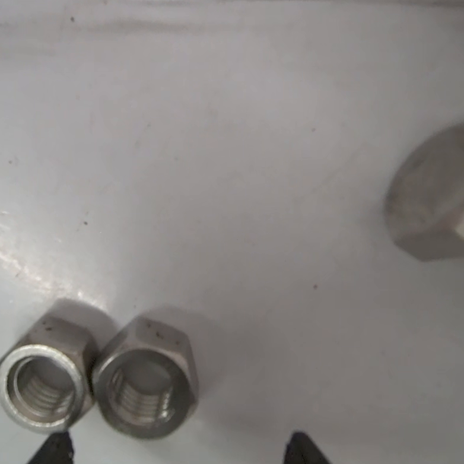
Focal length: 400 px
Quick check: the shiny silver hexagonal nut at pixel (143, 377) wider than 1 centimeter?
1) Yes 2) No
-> 1)
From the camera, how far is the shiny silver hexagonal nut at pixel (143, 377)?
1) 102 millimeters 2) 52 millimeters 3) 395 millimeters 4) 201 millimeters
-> 1)
